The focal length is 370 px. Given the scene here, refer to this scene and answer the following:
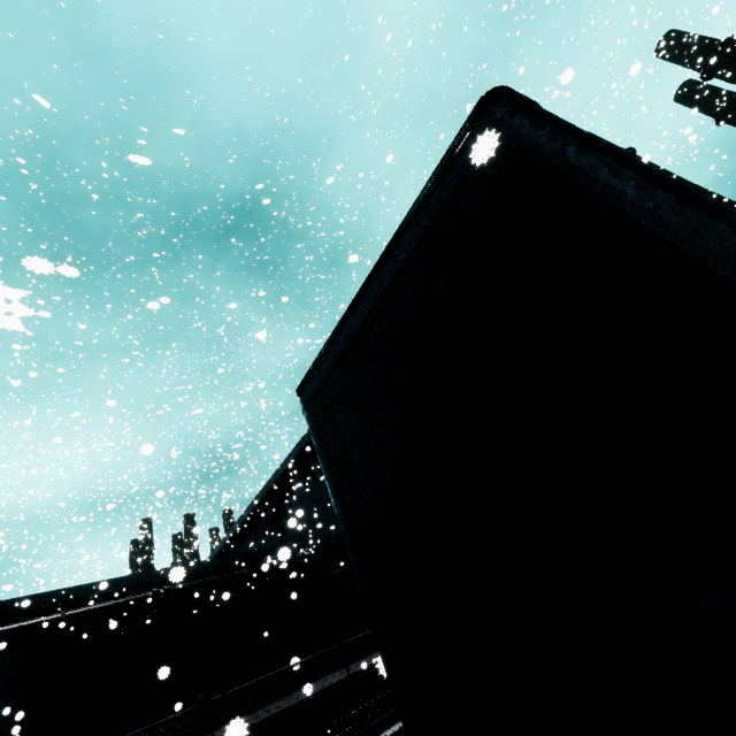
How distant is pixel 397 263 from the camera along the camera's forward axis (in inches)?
93.7

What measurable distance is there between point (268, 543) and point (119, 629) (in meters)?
17.3

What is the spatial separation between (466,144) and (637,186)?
97cm

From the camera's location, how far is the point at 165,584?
24.1 meters

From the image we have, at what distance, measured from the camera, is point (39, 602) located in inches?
787

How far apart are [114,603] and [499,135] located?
2867 centimetres

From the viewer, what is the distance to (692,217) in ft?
4.05

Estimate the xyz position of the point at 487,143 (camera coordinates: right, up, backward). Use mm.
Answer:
(591, 1116, -1827)

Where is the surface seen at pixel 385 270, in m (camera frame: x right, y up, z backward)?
(0.12, 0.65, -2.46)

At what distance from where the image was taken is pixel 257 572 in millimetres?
26406

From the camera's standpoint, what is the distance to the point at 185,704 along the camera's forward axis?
324 inches

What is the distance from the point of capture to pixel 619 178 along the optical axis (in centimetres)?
142

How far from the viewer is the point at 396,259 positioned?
2.39m

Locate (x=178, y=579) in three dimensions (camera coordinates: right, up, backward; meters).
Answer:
(-2.17, -2.42, -4.22)

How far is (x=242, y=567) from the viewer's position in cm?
2727
